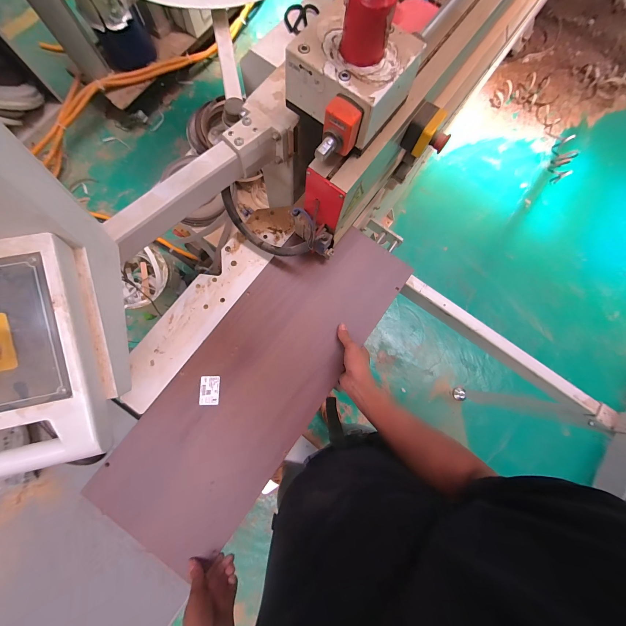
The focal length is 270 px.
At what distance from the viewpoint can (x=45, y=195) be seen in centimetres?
27.6

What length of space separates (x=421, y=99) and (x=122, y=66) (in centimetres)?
194.8

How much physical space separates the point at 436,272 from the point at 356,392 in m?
1.329

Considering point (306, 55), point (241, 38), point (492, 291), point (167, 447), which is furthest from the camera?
point (241, 38)

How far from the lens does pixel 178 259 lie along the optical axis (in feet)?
5.017

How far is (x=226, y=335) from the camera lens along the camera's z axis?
1.994 ft

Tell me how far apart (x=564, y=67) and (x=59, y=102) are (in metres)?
3.188

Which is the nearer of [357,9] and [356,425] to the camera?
[357,9]

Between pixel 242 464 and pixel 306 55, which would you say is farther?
pixel 242 464

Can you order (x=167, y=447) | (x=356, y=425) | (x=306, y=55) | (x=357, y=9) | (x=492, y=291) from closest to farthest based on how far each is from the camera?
(x=357, y=9)
(x=306, y=55)
(x=167, y=447)
(x=356, y=425)
(x=492, y=291)

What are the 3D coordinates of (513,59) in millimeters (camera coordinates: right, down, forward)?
(1367, -1724, 1833)

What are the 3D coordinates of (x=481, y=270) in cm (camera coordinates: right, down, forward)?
(99.8, -25.0, 159.3)

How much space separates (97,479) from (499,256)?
2005 millimetres

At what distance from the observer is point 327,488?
41.5 cm

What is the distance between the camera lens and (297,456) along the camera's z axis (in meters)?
1.412

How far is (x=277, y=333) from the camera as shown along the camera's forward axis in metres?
0.623

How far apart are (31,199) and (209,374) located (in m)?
0.419

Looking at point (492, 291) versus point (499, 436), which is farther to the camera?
point (492, 291)

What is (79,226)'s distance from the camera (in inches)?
12.57

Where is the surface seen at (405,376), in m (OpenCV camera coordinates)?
(0.524, 0.360, 1.518)

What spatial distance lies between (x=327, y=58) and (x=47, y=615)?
3.612 feet

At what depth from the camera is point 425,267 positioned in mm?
1637

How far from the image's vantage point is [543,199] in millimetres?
1641
